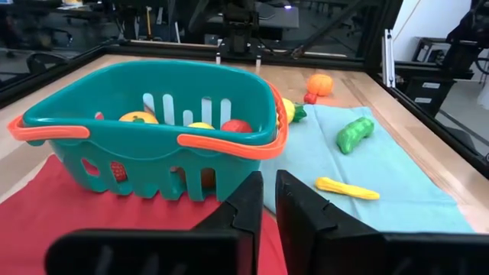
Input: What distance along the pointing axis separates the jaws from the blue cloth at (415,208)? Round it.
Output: Around 13 centimeters forward.
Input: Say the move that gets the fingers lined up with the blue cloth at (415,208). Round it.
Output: 17 centimeters right and 11 centimeters down should do it.
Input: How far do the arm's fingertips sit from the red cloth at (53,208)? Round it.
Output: It's 24 centimeters.
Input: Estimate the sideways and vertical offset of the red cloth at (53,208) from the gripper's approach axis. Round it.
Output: To line the gripper up with the red cloth at (53,208) in its own frame, it should move 20 centimeters left and 9 centimeters down.
